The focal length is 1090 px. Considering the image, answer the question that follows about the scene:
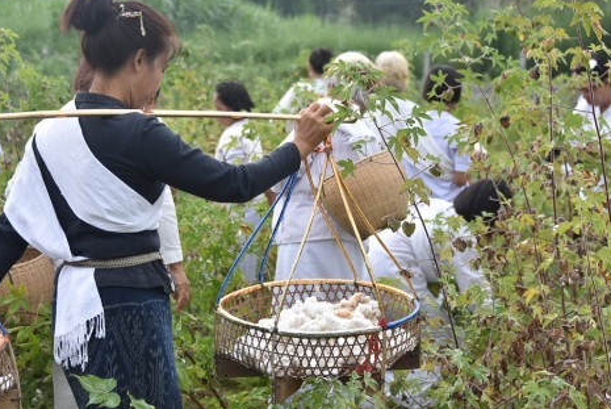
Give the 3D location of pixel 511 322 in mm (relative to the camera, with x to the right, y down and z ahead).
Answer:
(633, 363, 3346)

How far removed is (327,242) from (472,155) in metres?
0.73

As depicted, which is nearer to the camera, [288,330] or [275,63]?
[288,330]

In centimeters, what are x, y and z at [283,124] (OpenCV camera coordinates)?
(-12, -43, 580)

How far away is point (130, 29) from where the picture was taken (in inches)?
109

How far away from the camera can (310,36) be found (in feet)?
68.7

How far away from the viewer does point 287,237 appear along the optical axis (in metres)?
4.08

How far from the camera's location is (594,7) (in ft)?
10.2

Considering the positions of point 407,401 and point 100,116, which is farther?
point 407,401

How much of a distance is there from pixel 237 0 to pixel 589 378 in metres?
19.5

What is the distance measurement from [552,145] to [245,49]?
16076 millimetres

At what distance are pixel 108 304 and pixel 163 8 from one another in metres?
17.3

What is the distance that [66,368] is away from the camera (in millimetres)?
2871

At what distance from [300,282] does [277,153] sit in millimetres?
821

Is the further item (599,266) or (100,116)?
(599,266)

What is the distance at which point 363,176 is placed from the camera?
3744 mm

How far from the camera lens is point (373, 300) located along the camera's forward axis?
11.8 feet

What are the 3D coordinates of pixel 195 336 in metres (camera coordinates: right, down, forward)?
(-0.44, 0.53, 4.36)

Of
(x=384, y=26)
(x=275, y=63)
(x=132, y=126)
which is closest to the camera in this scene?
(x=132, y=126)

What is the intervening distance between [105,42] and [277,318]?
86cm

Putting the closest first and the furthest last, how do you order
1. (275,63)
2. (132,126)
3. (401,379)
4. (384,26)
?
(132,126)
(401,379)
(275,63)
(384,26)

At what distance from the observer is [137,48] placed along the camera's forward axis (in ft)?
9.17

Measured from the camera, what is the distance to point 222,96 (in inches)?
245
